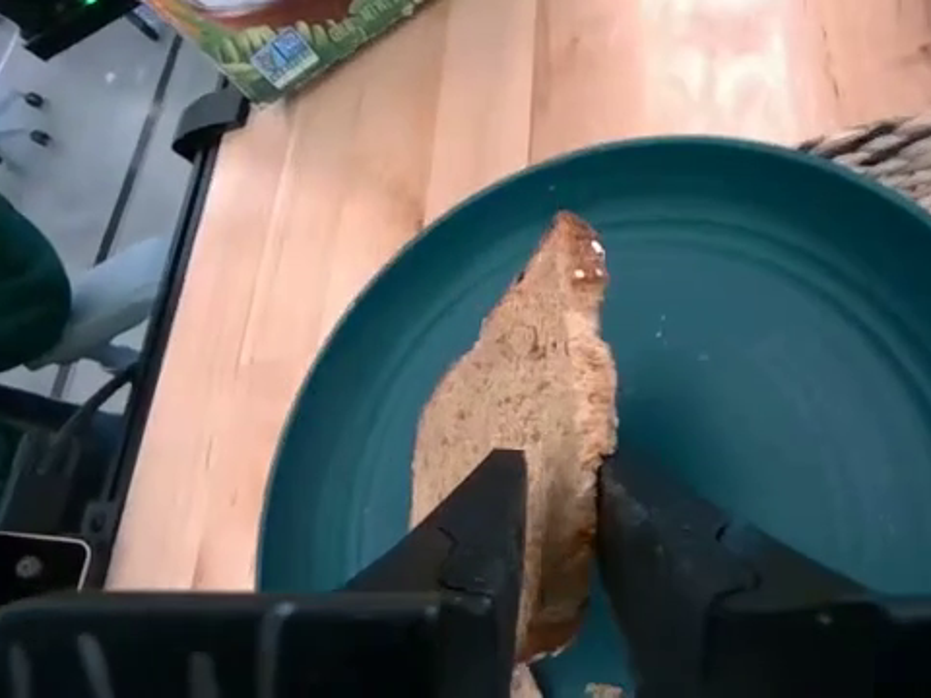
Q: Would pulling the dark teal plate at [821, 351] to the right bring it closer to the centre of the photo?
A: no
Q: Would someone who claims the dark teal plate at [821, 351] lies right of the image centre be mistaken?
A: no
